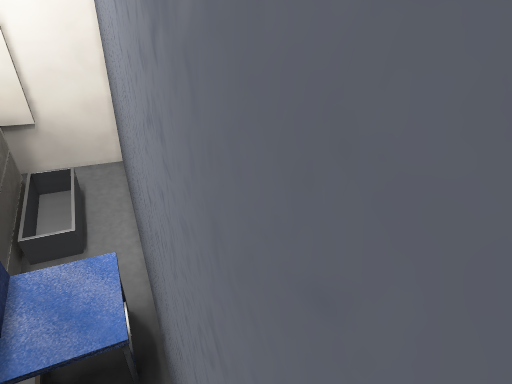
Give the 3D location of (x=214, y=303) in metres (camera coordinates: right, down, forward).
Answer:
(-0.034, 0.092, 0.255)

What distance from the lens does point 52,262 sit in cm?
191.5

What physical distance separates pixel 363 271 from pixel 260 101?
0.070 metres

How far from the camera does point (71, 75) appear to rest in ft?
7.264

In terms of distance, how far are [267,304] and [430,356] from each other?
0.290 feet

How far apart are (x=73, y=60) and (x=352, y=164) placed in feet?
8.625

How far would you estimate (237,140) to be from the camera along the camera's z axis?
143 millimetres

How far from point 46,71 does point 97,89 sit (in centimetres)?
32.8

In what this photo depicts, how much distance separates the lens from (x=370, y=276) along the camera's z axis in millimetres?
77

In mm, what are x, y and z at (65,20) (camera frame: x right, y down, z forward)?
(-1245, -1121, 2007)

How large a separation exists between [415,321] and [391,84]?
0.051 m

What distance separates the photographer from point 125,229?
2.191m

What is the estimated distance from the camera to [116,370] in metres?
1.504

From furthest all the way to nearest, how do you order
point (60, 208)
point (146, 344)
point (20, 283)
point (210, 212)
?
point (60, 208) > point (146, 344) > point (20, 283) > point (210, 212)

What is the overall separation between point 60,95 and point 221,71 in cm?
263.5

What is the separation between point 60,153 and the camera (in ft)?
8.289

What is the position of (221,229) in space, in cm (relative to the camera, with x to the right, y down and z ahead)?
(-2.2, 2.4, 19.5)

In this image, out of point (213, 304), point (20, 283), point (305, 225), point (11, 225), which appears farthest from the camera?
point (11, 225)

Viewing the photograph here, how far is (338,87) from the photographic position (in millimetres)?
76

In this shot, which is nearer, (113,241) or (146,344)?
(146,344)

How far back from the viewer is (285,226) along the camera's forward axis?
115mm

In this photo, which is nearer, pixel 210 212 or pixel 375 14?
pixel 375 14
